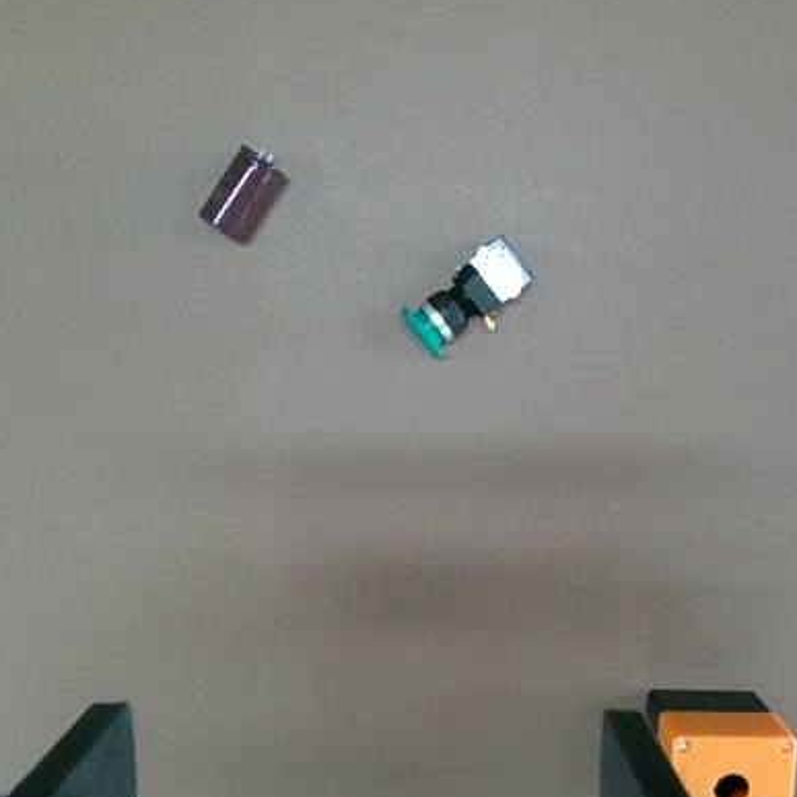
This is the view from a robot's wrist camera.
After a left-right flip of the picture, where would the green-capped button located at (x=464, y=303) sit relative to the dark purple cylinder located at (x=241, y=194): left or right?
Left.

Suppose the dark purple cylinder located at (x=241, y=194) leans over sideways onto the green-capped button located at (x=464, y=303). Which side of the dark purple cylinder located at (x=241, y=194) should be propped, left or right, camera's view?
Right.

